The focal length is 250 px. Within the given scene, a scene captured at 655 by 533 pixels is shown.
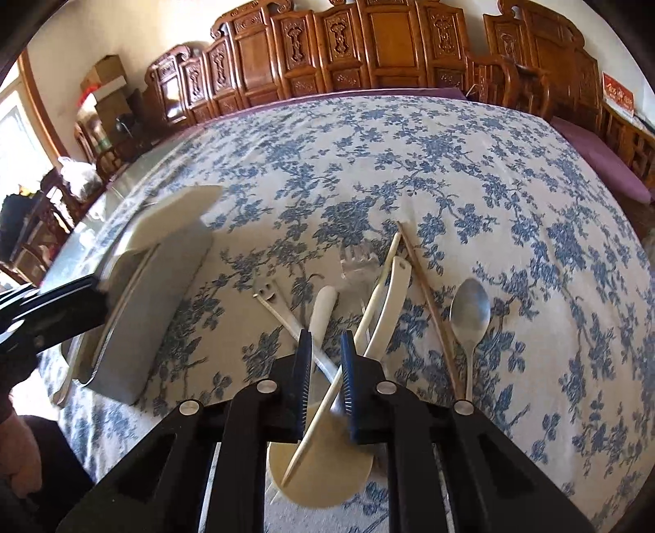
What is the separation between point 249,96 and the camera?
1095mm

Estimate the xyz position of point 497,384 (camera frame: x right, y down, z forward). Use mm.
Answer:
(108, 68, 121)

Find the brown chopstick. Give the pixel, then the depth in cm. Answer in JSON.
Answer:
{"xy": [430, 302], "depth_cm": 16.3}

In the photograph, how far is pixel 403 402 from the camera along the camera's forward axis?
72mm

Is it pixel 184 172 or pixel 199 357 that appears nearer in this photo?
pixel 199 357

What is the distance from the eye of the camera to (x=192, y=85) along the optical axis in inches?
42.76

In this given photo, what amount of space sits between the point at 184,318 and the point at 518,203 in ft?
1.16

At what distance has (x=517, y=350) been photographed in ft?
0.42

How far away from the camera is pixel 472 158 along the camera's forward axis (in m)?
0.26

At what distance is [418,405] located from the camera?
0.07 metres

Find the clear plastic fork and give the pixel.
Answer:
(358, 263)

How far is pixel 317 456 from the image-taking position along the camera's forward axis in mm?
103

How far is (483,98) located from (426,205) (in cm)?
82.2

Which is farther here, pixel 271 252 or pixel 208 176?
pixel 208 176

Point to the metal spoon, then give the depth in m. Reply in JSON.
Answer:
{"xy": [468, 316], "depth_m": 0.144}

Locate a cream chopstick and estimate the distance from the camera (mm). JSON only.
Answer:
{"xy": [372, 305], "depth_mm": 154}

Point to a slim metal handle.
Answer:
[294, 328]

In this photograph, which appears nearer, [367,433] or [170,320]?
[367,433]

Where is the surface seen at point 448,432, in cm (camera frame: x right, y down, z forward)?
(3.8, 4.8, 6.0)

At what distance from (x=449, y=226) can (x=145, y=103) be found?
219.9 cm

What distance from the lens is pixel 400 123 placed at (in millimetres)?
355

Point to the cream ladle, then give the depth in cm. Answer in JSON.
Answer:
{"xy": [319, 463], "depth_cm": 10.1}

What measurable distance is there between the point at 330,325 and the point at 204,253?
158mm
